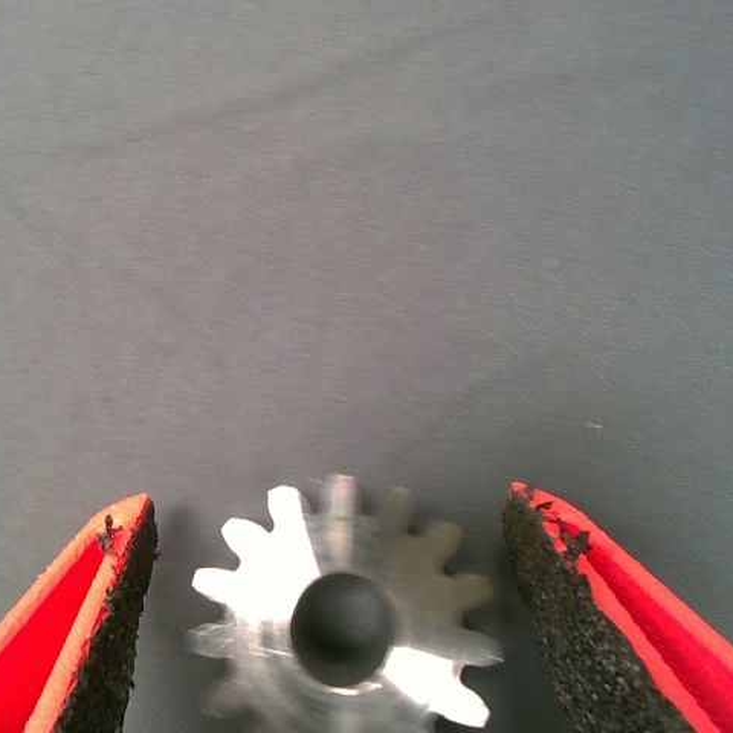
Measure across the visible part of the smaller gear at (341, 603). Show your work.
Real span ≈ 3.8 cm
Endpoints: (223, 603), (478, 603)
Apparent span = 478 - 223 = 255 px
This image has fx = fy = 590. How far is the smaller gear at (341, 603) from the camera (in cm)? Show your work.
Distance from the camera = focal length * real span / apparent span = 590 * 3.8 / 255 = 8.8 cm
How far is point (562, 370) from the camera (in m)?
0.106
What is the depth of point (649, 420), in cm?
10.3
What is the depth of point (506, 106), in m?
0.115
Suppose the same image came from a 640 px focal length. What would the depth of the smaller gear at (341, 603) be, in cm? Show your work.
Distance from the camera = focal length * real span / apparent span = 640 * 3.8 / 255 = 9.5 cm
